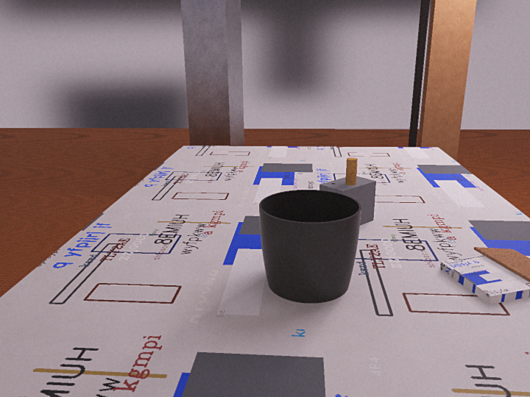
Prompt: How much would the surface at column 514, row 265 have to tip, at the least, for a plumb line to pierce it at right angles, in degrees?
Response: 9

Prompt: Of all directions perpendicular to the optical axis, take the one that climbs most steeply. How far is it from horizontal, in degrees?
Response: 71

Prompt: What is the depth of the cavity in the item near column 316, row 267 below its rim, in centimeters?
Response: 10

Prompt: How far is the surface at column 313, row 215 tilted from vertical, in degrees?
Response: 3

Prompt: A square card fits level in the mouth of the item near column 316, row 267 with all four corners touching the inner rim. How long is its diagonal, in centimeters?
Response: 12

